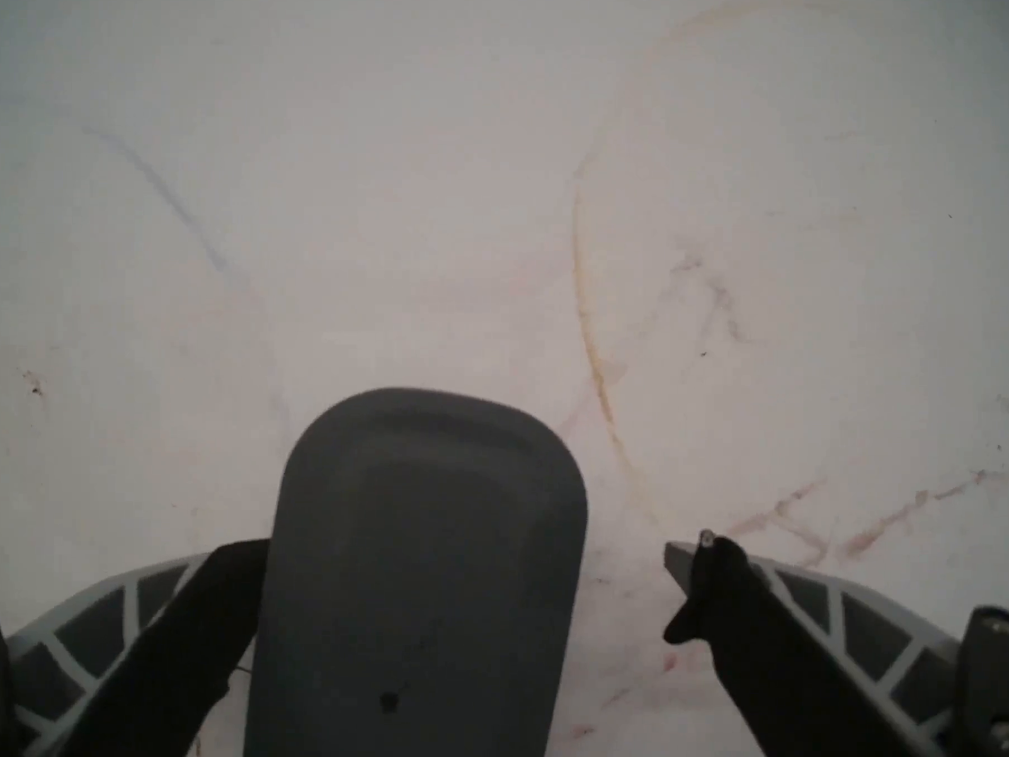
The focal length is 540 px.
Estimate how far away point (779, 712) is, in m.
0.072
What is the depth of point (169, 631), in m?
0.074
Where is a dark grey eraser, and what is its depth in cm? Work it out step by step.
Position in the image: (412, 677)
Opposite edges: (256, 645), (555, 697)
Apparent size = √((555 − 256)² + (697 − 645)²) = 303 px
Physical size ≈ 5.8 cm
Depth = focal length × physical size / apparent size = 540 × 5.8 / 303 = 10.3 cm
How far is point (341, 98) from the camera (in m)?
0.121
